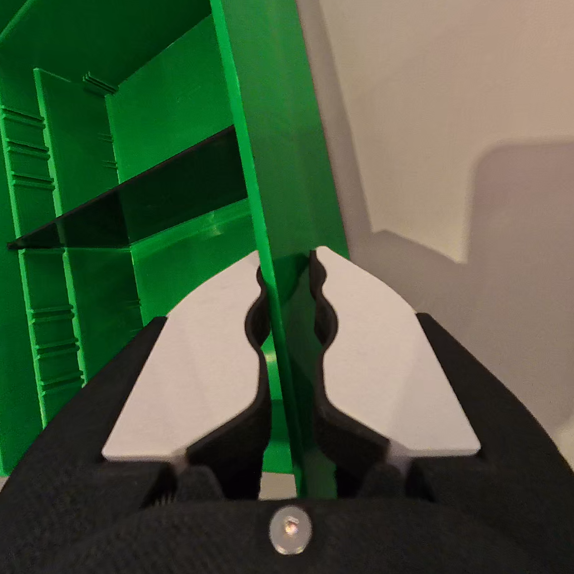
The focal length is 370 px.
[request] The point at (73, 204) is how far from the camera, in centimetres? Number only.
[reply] 26.4
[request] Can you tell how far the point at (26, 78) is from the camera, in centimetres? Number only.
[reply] 25.6
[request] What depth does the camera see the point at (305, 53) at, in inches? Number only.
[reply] 7.5
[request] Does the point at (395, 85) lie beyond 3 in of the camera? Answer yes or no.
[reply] yes
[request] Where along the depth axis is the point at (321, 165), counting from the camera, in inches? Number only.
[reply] 7.0
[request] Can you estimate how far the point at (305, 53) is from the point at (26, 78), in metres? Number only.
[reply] 0.204
